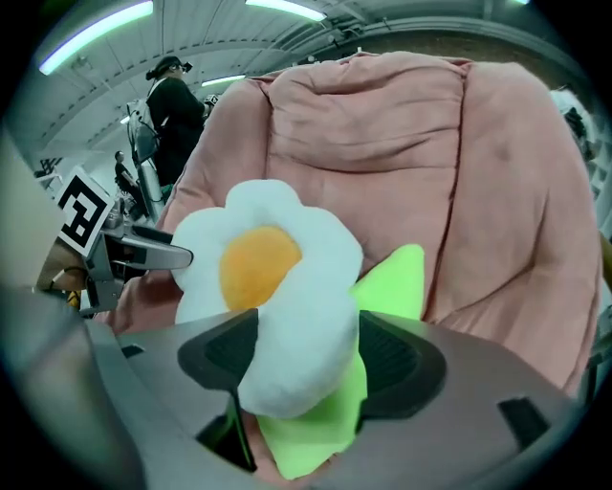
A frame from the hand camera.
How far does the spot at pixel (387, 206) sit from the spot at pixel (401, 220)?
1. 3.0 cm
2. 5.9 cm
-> 1
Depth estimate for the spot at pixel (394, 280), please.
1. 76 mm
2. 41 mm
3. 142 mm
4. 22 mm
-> 3
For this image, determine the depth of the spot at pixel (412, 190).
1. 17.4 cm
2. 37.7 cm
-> 1
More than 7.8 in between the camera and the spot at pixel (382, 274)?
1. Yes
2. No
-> 2
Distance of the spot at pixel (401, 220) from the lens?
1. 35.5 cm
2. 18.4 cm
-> 2
